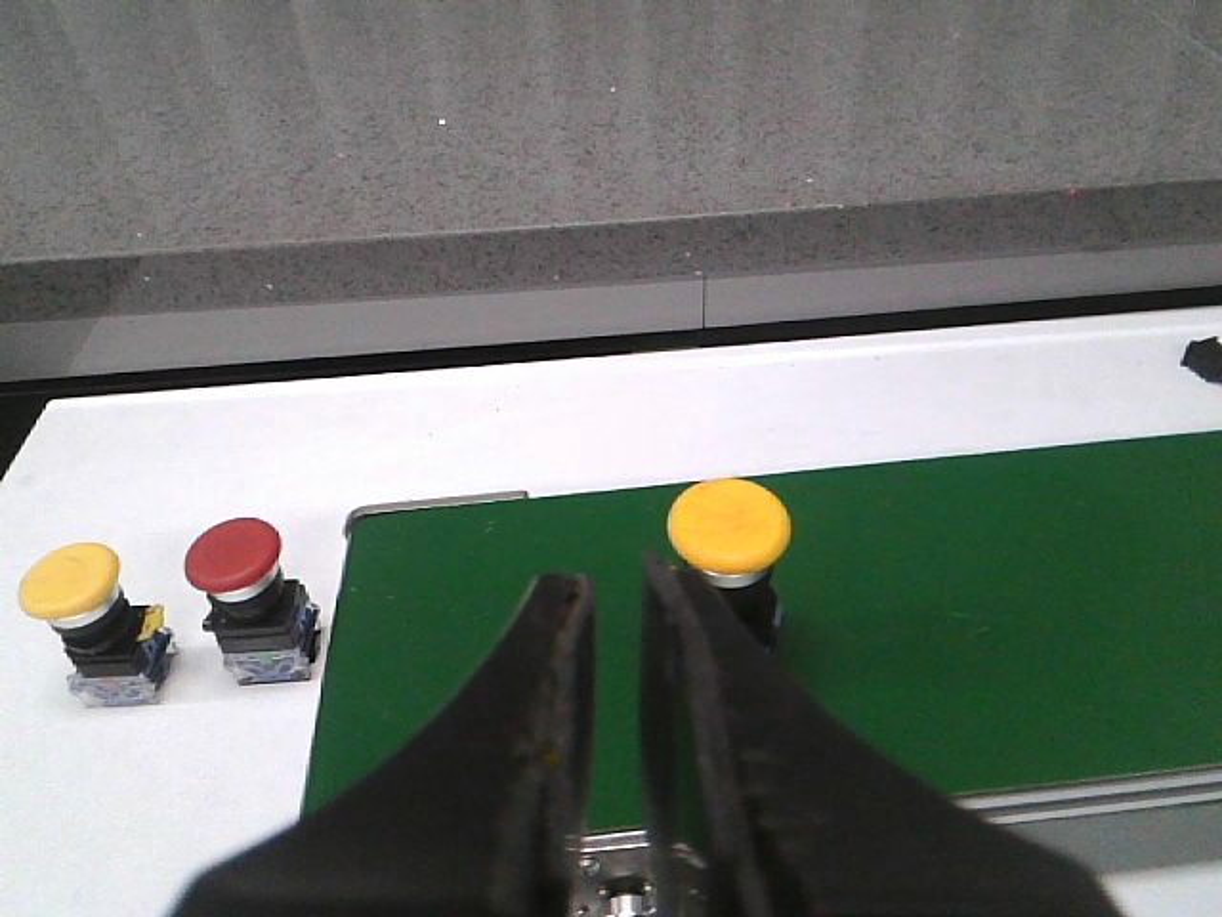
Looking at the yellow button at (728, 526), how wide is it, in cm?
3.9
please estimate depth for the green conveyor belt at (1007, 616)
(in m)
0.348
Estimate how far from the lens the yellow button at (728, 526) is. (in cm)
30.5
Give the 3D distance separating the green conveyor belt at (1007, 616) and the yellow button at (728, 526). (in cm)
12.2
